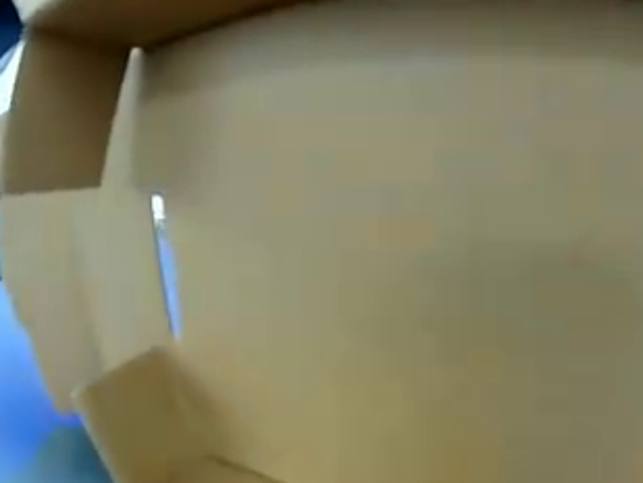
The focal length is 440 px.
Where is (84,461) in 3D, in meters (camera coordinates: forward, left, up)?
(0.137, 0.095, -0.082)

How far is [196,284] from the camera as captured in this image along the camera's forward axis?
124mm

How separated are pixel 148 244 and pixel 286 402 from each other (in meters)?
0.065

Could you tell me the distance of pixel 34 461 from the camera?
13.4 centimetres

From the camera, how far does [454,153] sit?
0.086 metres

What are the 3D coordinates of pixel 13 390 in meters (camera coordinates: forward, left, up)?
(0.196, 0.180, -0.075)

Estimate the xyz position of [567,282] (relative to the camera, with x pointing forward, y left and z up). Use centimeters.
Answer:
(7.8, -4.9, -0.5)

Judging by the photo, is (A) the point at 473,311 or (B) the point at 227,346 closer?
(A) the point at 473,311

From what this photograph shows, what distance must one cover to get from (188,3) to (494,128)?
76 mm

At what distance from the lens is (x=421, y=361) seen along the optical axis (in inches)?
3.77

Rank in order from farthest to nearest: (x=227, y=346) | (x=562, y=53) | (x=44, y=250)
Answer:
(x=44, y=250)
(x=227, y=346)
(x=562, y=53)

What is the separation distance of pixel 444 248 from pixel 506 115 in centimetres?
3.1

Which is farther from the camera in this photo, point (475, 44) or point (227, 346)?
point (227, 346)

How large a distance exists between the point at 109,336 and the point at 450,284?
127 millimetres

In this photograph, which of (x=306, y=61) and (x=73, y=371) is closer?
(x=306, y=61)

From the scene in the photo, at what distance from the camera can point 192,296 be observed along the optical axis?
12.6cm

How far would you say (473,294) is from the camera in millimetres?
88

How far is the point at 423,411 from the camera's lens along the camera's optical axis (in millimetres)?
97

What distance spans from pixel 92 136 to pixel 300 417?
0.104 meters

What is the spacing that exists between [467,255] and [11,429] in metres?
0.208

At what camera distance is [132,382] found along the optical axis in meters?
0.125

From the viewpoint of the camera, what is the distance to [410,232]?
0.093m

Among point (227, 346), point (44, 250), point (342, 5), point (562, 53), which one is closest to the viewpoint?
point (562, 53)
